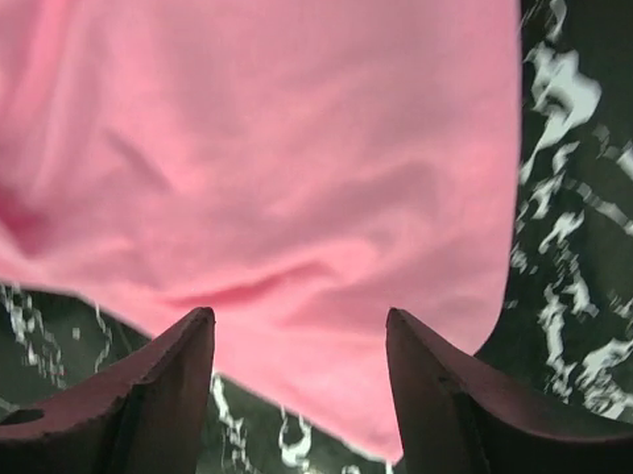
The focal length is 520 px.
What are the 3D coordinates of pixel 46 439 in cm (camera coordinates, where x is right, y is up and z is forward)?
(-3.0, -2.2, 5.5)

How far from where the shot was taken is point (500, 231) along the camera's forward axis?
254 millimetres

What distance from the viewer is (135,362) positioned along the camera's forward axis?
0.10m

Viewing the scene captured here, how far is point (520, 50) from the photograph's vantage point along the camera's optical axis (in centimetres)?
22.9

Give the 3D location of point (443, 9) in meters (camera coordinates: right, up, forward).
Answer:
(0.055, 0.098, 0.226)

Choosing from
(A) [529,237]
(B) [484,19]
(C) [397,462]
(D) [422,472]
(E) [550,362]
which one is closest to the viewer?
(D) [422,472]

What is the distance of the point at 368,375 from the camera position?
0.28 m

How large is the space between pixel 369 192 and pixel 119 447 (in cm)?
19.7

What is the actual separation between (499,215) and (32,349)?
277 mm

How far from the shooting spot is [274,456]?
314 mm

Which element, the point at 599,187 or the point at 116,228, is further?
the point at 116,228

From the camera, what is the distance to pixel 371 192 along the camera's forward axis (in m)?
0.26

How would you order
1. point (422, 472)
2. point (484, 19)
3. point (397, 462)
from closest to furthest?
point (422, 472), point (484, 19), point (397, 462)

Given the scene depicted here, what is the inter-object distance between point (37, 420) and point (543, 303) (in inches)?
9.84

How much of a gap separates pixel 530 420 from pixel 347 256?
19.1cm

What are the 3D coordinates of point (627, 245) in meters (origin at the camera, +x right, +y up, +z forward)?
(0.151, -0.004, 0.252)

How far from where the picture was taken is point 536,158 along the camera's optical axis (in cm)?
24.3

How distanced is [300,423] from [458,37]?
0.22 meters

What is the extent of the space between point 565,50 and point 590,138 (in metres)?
0.04

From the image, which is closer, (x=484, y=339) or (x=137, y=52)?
(x=137, y=52)

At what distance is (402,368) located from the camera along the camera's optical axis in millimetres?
127

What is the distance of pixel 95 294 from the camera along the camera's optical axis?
278mm
